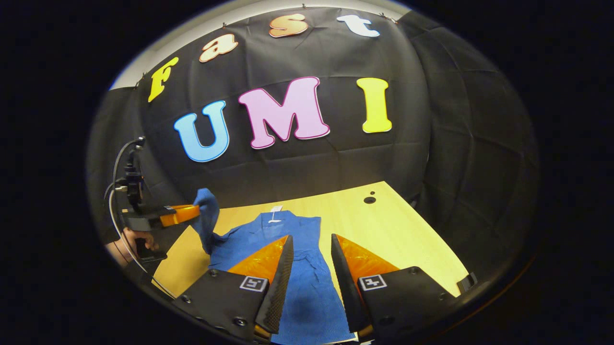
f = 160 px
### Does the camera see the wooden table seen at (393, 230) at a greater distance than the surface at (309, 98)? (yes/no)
no

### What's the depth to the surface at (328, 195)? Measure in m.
0.778

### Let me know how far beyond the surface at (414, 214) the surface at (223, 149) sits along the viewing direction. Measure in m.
0.207

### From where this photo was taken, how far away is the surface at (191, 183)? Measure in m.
0.725

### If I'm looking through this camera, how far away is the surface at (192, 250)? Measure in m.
0.444

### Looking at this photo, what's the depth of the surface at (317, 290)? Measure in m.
0.272

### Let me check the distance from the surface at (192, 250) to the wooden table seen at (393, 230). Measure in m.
0.810

